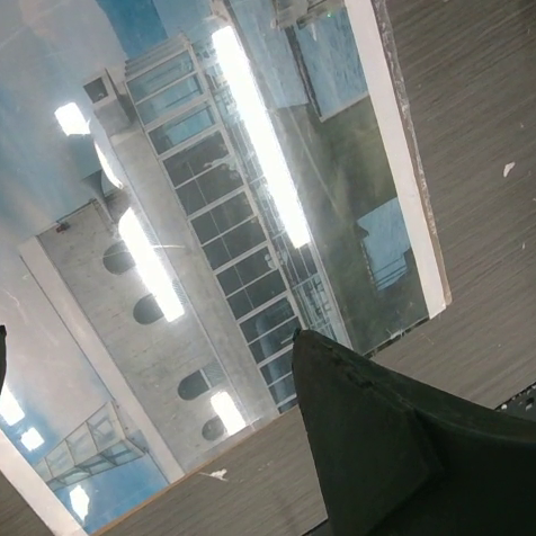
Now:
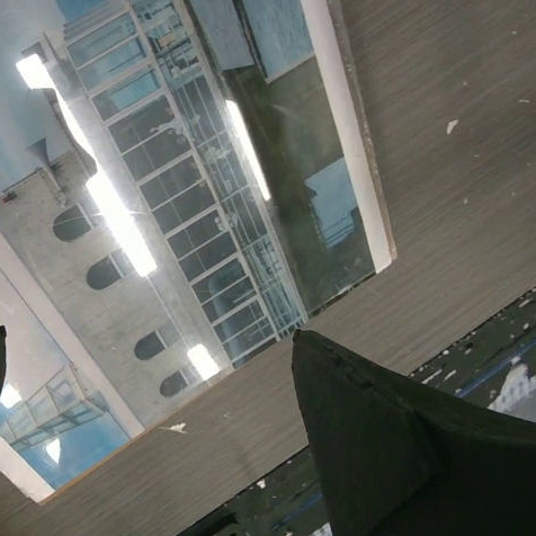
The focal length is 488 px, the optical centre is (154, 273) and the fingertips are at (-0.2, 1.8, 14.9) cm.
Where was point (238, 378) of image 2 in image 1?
[283, 424]
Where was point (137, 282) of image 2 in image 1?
[184, 317]
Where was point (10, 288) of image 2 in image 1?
[57, 319]
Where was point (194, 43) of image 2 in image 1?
[250, 81]
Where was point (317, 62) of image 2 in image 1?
[371, 101]
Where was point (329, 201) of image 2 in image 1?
[381, 241]
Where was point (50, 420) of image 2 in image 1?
[88, 459]
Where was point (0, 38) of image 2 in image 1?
[64, 72]
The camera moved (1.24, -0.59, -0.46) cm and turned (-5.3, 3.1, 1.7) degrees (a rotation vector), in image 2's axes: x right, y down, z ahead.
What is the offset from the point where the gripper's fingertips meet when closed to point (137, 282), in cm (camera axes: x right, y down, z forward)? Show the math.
Same point in image 1: (184, 317)
Lens distortion: small
Corrected for the turn = (184, 317) rotated by (5.3, -3.1, -1.7) degrees = (158, 271)
Disparity in x = 158 - 137 = 21 px
Pixels from centre = 158 - 154 = 4 px
Depth = (focal length * move right - pixels from centre * move ahead) / disparity = (488 * 1.24 - 4 * (-0.46)) / 21 = (605.12 - (-1.84)) / 21 = 606.96 / 21 = 28.9 cm
Right of the camera = (x - centre x) * depth / focal length = (137 - 154) * 28.9 / 488 = -1.0 cm
Down from the camera = (y - centre y) * depth / focal length = (282 - 273) * 28.9 / 488 = 0.5 cm
Offset = (right, down, depth) - fingertips = (-1.0, 0.5, 28.9) - (-0.2, 1.8, 14.9) = (-0.8, -1.3, 14.0) cm
Between the fingers? no
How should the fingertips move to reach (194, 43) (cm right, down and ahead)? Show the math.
Same point in image 1: (250, 81)
Lens distortion: small
Corrected for the turn = (250, 81) rotated by (5.3, -3.1, -1.7) degrees = (220, 26)
Disparity in x = 220 - 194 = 26 px
Pixels from centre = 220 - 154 = 66 px
Depth = (focal length * move right - pixels from centre * move ahead) / disparity = (488 * 1.24 - 66 * (-0.46)) / 26 = (605.12 - (-30.36)) / 26 = 635.48 / 26 = 24.4 cm
Right of the camera = (x - centre x) * depth / focal length = (194 - 154) * 24.4 / 488 = 2.0 cm
Down from the camera = (y - centre y) * depth / focal length = (43 - 273) * 24.4 / 488 = -11.5 cm
Offset = (right, down, depth) - fingertips = (2.0, -11.5, 24.4) - (-0.2, 1.8, 14.9) = (2.2, -13.3, 9.5) cm
Between the fingers? no
